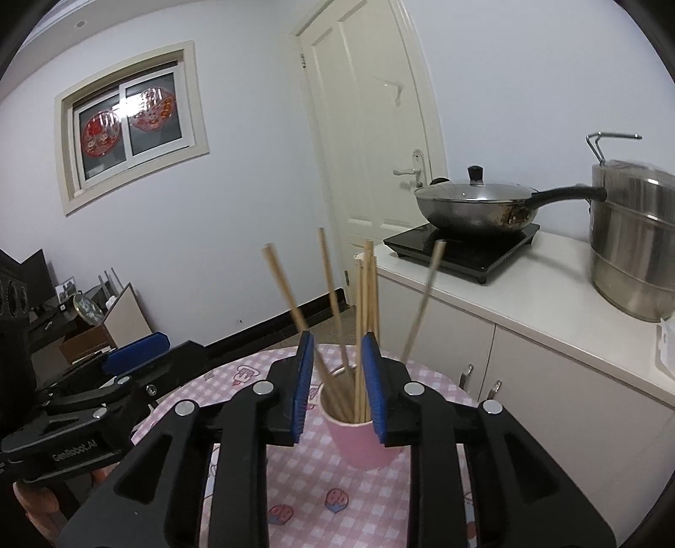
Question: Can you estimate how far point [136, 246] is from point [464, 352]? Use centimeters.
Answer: 162.3 cm

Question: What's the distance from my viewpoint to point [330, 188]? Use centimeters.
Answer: 158.6 cm

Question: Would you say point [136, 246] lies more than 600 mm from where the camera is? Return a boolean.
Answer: true

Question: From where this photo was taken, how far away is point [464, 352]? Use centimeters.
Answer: 42.2 cm

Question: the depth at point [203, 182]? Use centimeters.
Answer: 131.0 cm

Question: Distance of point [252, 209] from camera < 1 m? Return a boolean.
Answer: false

